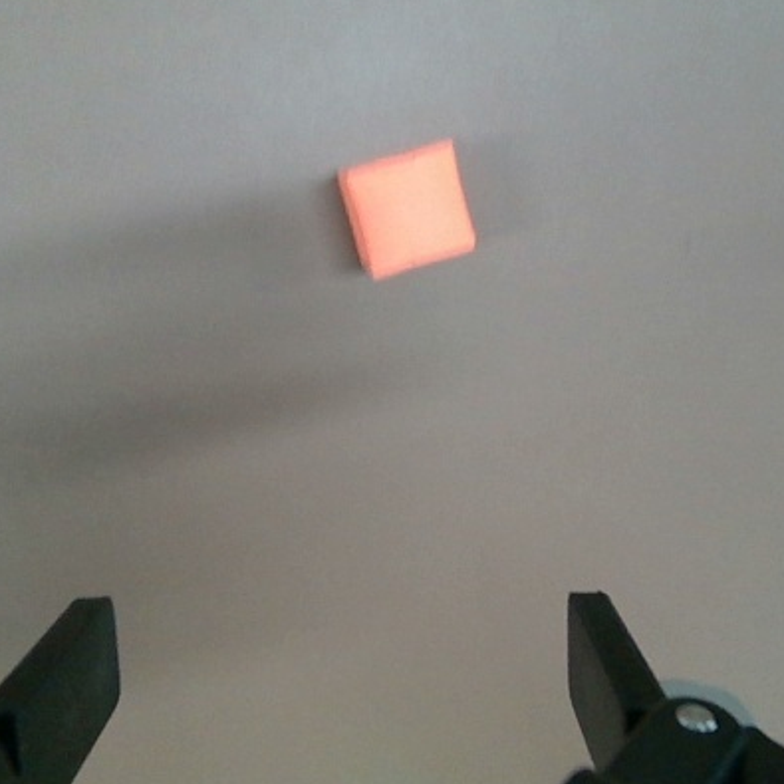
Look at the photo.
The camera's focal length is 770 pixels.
quick check: the orange block seen at 405,209 left or right of the tool tip Answer: right
Going 12 cm along the direction the fingers point: short of the orange block seen at 405,209 still? Answer: yes
